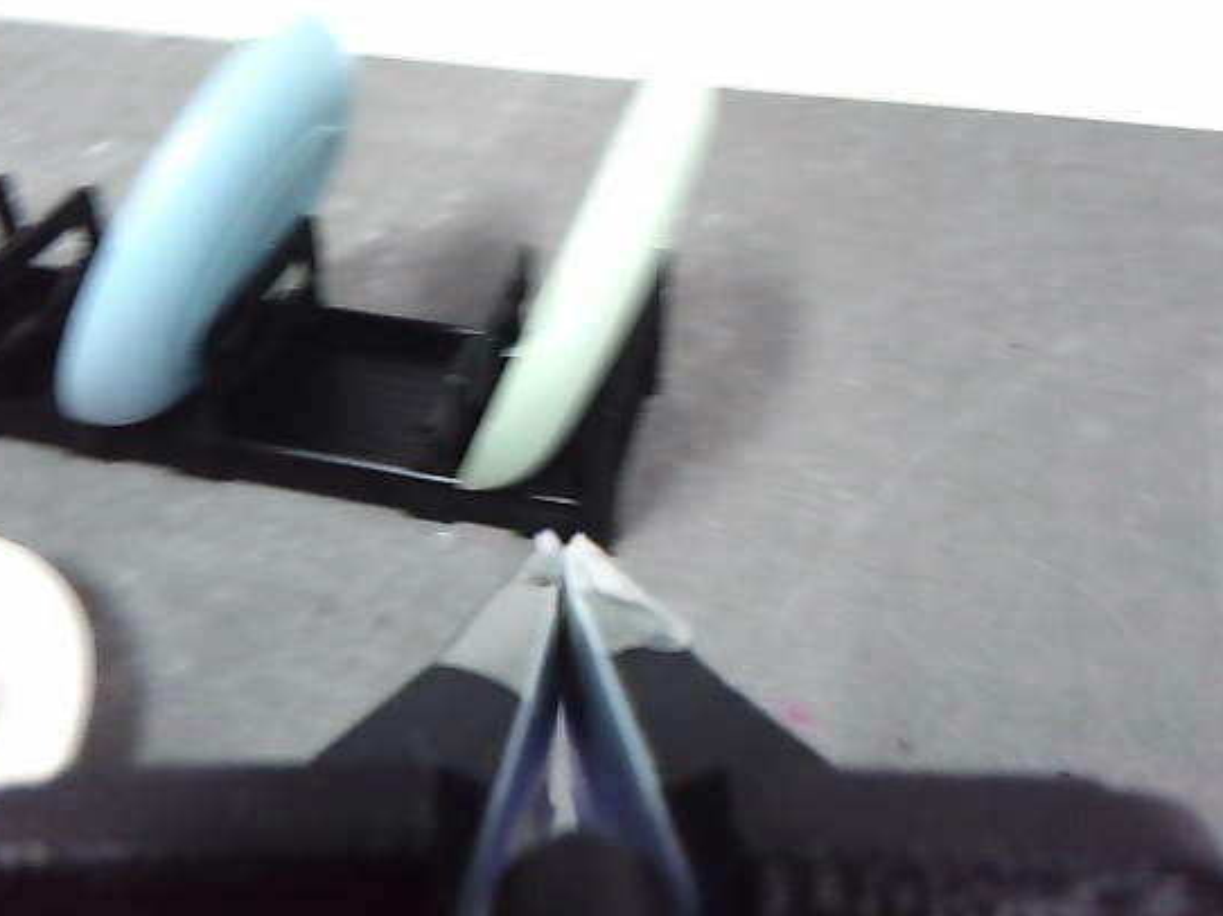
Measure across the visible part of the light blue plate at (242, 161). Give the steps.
True span ≈ 18.2 cm
Opposite edges: (73, 416), (331, 35)
Span in the image = √((331 - 73)² + (416 - 35)²) = 460 px
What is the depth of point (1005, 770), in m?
0.347
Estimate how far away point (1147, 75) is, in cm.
70.7
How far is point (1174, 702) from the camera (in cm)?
36.6
